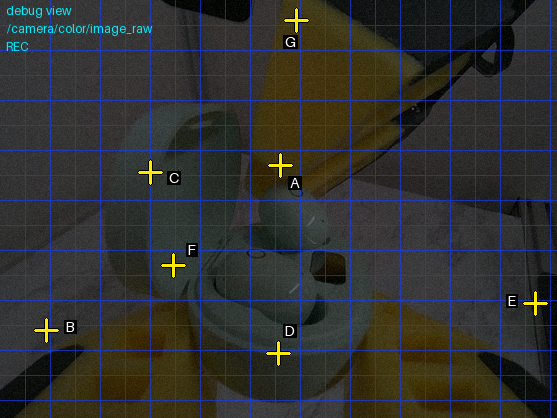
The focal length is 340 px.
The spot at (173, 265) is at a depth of 8.9 cm.
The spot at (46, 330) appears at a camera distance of 42.6 cm.
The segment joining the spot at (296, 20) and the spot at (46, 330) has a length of 50.2 cm.
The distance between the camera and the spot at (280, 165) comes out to 8.3 cm.
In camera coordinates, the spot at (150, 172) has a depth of 6.5 cm.
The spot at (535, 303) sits 44.7 cm from the camera.
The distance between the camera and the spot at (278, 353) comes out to 6.2 cm.
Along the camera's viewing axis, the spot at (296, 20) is 7.0 cm out.
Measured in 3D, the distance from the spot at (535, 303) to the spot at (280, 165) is 51.9 cm.
